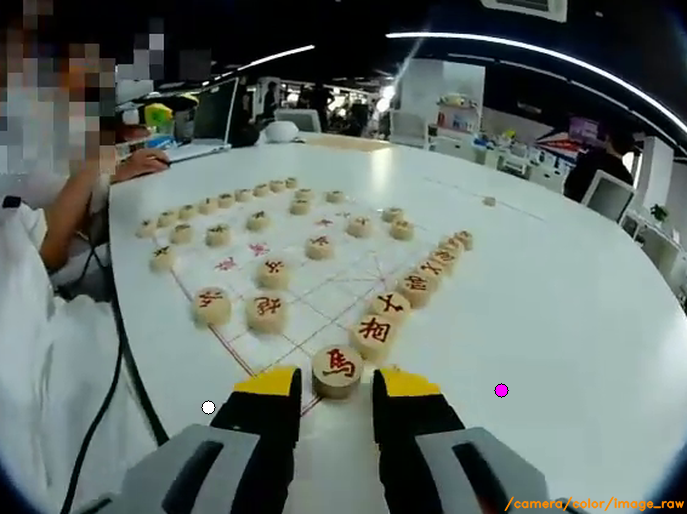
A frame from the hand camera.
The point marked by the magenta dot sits 119 millimeters from the camera.
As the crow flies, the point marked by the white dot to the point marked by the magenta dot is 167 millimeters.
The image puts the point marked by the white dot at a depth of 103 millimeters.
